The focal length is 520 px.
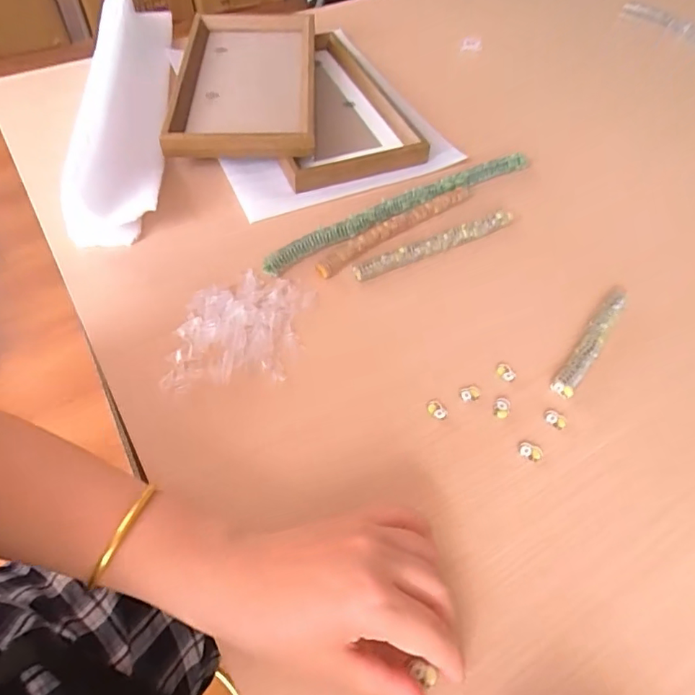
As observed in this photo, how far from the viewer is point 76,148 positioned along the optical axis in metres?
0.413

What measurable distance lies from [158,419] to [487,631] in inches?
9.79

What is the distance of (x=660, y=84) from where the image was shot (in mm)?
773

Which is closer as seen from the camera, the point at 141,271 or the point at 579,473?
the point at 579,473

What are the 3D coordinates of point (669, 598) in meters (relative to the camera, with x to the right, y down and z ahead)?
(0.197, 0.153, 0.316)

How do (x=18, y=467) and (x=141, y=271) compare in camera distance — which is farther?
(x=141, y=271)

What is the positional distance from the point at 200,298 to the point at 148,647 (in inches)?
12.20

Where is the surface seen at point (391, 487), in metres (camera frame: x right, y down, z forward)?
(0.029, 0.091, 0.336)

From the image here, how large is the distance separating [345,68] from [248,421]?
462mm

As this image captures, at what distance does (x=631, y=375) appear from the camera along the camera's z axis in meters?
0.407

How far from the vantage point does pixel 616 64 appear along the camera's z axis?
0.787 metres

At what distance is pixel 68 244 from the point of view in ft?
1.478

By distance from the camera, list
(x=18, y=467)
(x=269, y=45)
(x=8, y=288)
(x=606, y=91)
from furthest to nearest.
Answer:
(x=8, y=288)
(x=606, y=91)
(x=269, y=45)
(x=18, y=467)

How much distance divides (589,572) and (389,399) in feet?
0.548

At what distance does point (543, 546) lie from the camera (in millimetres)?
326

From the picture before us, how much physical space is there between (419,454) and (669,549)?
0.555ft

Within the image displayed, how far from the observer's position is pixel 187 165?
0.506 meters

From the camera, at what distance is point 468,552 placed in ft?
1.050

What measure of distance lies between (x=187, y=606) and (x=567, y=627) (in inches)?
8.47

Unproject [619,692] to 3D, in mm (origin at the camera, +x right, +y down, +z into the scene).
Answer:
(149, 189, 282)

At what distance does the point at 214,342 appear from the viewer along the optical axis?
0.395 m

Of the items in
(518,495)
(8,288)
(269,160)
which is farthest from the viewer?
(8,288)

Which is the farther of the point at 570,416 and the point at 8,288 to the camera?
the point at 8,288
